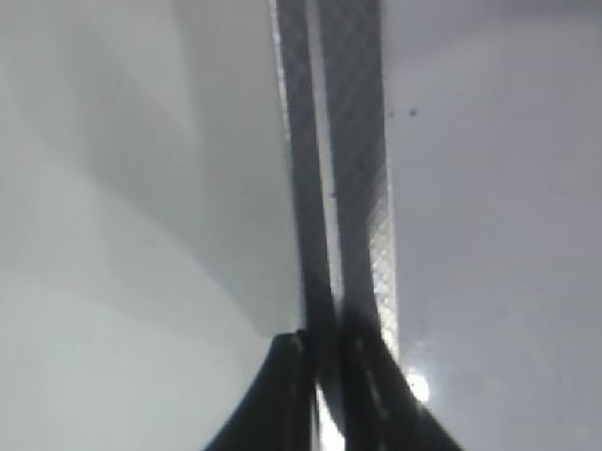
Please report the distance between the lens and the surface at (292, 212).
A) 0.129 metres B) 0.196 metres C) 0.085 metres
A
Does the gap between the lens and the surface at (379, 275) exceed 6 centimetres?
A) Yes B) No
A
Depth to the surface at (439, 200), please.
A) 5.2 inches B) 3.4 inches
A
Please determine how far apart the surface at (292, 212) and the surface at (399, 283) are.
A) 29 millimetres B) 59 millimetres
A
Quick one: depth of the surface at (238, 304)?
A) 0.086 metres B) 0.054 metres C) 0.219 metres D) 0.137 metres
D
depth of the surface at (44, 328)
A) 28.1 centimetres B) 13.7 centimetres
B
